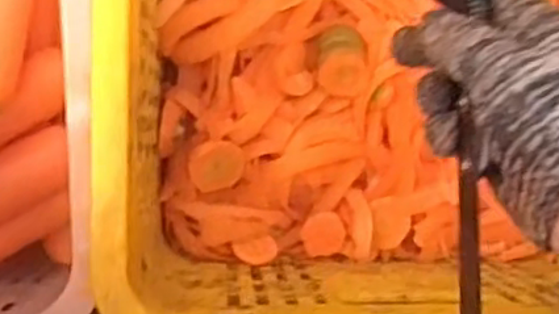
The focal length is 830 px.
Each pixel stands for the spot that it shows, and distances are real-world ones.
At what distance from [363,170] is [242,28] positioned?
0.502 ft

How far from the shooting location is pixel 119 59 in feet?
1.395

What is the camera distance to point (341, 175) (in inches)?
25.45

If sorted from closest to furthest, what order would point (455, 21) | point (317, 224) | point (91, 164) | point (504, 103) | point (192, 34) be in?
point (504, 103) → point (455, 21) → point (91, 164) → point (192, 34) → point (317, 224)

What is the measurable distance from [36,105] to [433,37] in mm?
255

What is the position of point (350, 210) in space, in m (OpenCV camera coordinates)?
(0.055, 0.042, 0.640)

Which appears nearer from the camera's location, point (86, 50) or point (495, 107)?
point (495, 107)

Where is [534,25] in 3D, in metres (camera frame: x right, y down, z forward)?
(0.110, -0.057, 0.351)

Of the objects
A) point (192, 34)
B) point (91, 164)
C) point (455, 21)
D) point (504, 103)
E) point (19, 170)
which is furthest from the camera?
point (192, 34)

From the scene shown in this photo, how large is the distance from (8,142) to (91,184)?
0.097 meters

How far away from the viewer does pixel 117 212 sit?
427 mm

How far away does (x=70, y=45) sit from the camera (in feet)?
1.407

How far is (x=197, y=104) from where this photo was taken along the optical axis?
609 mm

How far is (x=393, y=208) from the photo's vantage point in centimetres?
64.0

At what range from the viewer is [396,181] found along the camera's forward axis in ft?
2.126

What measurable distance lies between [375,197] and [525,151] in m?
0.339

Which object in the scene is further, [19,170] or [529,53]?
[19,170]

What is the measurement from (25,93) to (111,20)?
0.329ft

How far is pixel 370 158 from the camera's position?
2.127ft

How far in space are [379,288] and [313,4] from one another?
21.4 cm

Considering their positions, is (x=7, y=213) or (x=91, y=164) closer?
(x=91, y=164)

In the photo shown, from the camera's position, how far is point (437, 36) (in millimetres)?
361

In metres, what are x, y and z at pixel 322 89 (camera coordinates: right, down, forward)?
(0.033, -0.050, 0.619)
